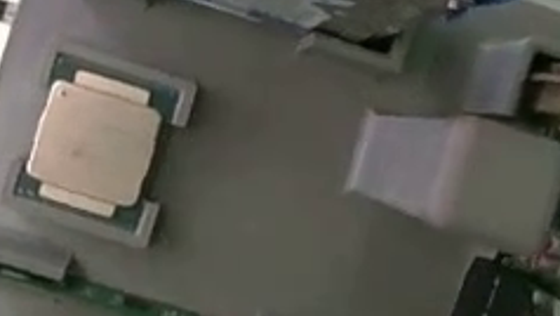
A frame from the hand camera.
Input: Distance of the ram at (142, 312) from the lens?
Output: 34.0 cm.
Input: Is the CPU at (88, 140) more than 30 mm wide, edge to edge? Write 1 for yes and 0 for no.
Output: 1
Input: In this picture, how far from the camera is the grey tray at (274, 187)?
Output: The camera is 35.7 cm from the grey tray at (274, 187).
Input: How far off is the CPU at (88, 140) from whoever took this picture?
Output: 34.3 cm from the camera.
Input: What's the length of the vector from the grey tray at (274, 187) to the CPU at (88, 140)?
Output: That's roughly 7.4 cm.
